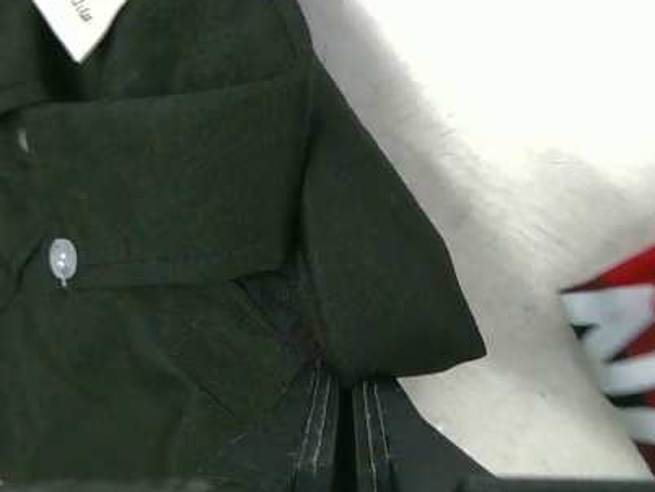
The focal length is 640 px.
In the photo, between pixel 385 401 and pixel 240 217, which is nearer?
pixel 385 401

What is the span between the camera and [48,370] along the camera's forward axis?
0.244 m

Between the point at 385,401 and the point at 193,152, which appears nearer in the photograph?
the point at 385,401

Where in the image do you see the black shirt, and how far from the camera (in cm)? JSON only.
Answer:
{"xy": [75, 194], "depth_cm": 21.7}

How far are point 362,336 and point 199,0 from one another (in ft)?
0.368

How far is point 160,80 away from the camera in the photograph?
205 millimetres

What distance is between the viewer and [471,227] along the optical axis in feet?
0.670

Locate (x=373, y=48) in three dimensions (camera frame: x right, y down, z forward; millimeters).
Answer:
(15, -62, 206)

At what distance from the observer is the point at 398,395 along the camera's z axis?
0.113 meters

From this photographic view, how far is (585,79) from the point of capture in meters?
0.186

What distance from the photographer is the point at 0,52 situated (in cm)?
23.2

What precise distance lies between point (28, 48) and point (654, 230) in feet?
0.699

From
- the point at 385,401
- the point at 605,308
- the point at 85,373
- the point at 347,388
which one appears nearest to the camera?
the point at 385,401

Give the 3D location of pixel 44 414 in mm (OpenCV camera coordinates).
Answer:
(-109, 65, 247)

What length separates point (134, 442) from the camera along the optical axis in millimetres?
228

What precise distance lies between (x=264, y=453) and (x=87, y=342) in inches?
6.59

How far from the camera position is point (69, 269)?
0.226 m

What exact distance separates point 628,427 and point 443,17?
13.4cm
